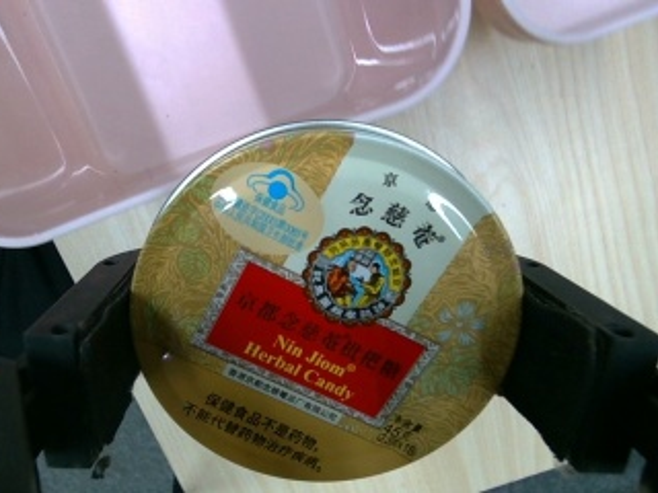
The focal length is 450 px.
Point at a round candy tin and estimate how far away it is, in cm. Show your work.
Pixel: (321, 302)
Endpoints: (157, 218), (495, 387)
Apparent size = √((495 - 157)² + (387 - 218)²) = 378 px
Actual size ≈ 6.1 cm
Distance from the camera = focal length · actual size / apparent size = 450 · 6.1 / 378 = 7.3 cm
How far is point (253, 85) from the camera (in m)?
0.24
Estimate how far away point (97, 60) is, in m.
0.23
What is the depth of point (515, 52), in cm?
24.0
